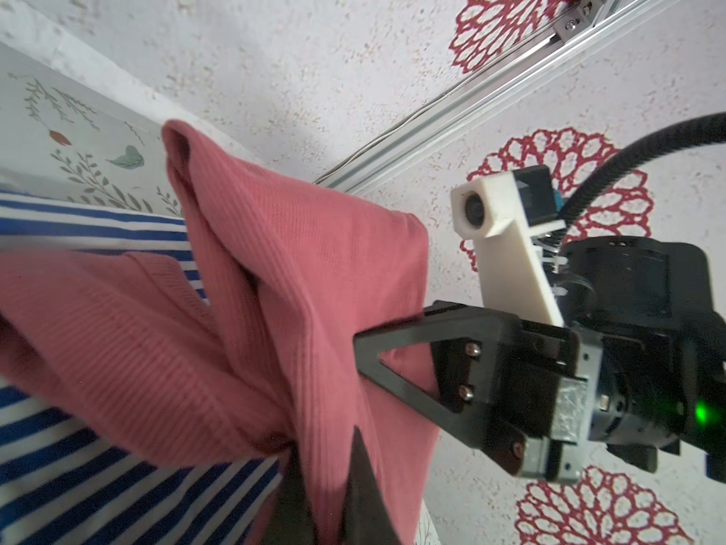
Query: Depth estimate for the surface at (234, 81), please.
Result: Approximately 10.4 inches
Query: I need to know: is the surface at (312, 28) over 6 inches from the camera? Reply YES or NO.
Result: YES
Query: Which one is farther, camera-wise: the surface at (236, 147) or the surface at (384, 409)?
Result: The surface at (236, 147)
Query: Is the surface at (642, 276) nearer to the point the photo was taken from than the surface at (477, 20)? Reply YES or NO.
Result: YES
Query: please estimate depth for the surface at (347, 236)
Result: Approximately 4.7 inches
